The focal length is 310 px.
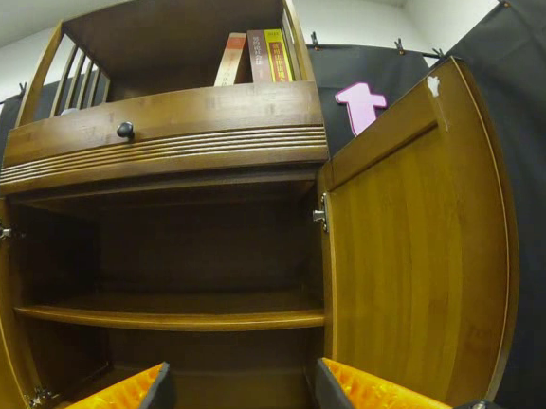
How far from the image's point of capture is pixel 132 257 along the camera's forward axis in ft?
2.467

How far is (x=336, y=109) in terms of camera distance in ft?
3.154

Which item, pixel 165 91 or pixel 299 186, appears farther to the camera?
pixel 165 91

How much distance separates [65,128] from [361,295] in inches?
19.94

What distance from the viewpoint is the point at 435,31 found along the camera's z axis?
1.443 m

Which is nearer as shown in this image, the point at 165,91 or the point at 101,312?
the point at 101,312

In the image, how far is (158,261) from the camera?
0.753 metres

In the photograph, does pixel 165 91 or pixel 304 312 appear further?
pixel 165 91

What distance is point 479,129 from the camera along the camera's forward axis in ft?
0.397

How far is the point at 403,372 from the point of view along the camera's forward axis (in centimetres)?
18.5

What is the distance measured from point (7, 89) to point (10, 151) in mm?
1097

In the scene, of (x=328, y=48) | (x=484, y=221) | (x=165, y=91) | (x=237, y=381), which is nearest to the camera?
(x=484, y=221)

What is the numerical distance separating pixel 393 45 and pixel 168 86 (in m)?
1.035

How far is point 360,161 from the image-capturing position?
0.273 metres

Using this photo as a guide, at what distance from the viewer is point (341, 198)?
33.9 centimetres

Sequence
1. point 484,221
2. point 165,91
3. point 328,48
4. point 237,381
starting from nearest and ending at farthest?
point 484,221 → point 237,381 → point 165,91 → point 328,48

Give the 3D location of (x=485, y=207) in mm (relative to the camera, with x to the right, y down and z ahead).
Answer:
(106, 0, 123)

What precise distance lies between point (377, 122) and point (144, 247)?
0.717 metres

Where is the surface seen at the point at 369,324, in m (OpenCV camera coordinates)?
(0.096, 0.128, 0.261)

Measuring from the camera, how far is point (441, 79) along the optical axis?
0.142m

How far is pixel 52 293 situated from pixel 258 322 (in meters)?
0.457

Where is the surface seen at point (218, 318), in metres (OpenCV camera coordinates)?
(-0.073, 0.181, 0.391)

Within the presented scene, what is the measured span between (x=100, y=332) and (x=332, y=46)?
143.1cm
